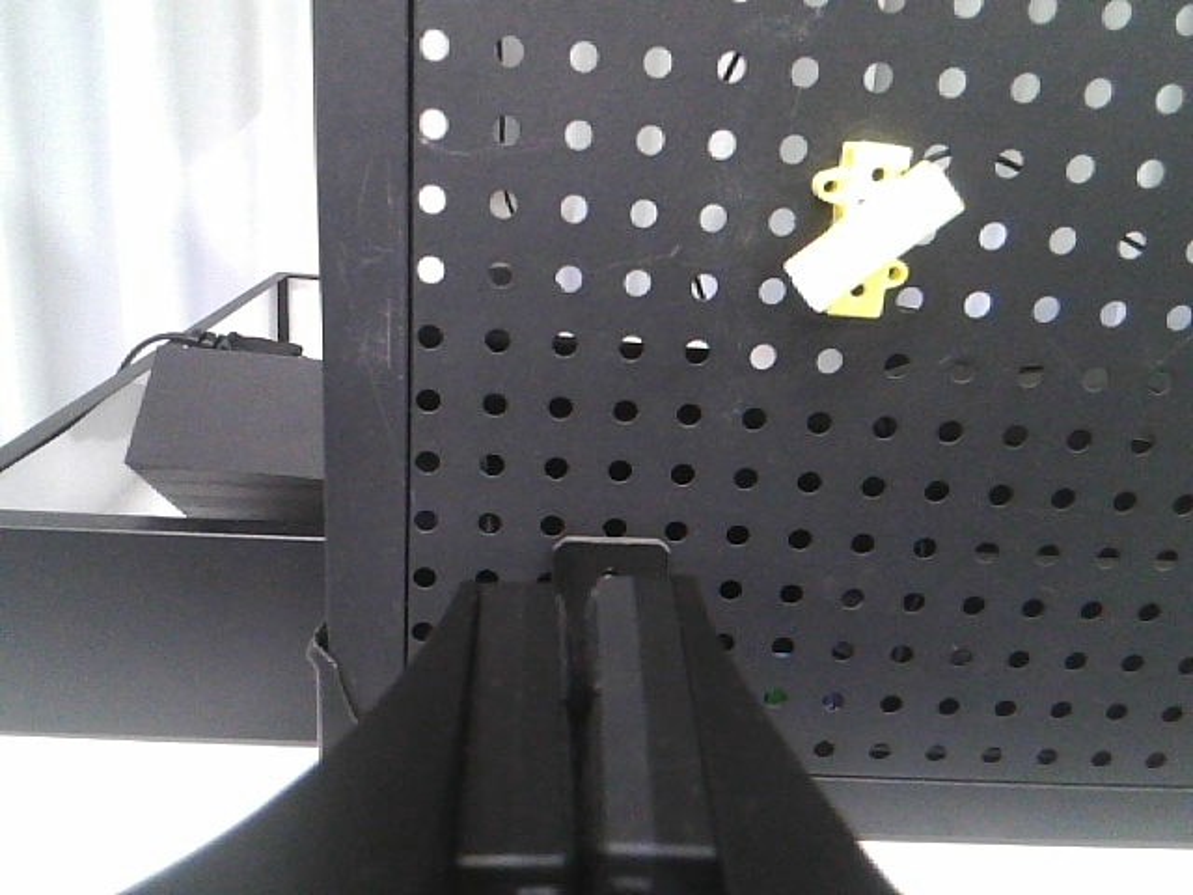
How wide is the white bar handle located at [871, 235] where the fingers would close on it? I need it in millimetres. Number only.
14
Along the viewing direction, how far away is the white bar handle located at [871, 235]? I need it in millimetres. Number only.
193
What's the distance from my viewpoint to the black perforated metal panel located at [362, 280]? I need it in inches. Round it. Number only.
8
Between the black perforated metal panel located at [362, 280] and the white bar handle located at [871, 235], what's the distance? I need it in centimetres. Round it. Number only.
11
